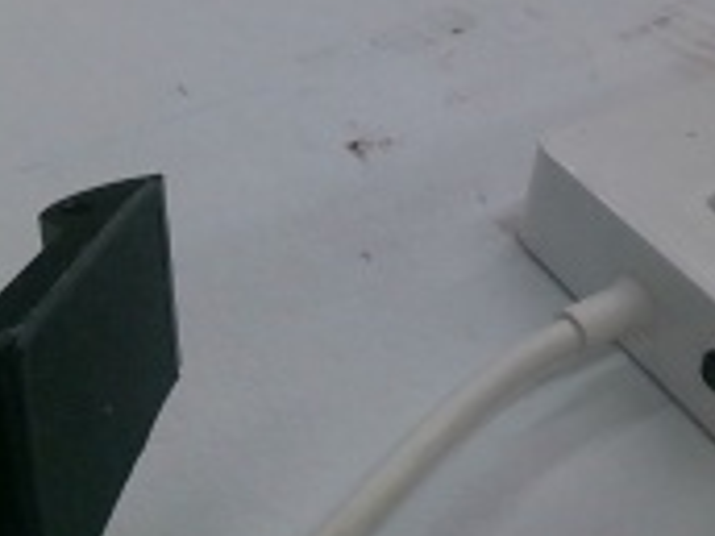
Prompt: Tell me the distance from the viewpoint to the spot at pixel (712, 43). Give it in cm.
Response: ~30.1 cm

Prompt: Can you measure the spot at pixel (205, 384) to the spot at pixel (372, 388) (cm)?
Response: ~3.4 cm

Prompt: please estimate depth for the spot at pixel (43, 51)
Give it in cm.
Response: ~28.2 cm

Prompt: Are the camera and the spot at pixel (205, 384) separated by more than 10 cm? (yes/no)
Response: yes

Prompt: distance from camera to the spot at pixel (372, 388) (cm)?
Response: ~19.0 cm

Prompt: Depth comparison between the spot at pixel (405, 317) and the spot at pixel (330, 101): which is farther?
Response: the spot at pixel (330, 101)

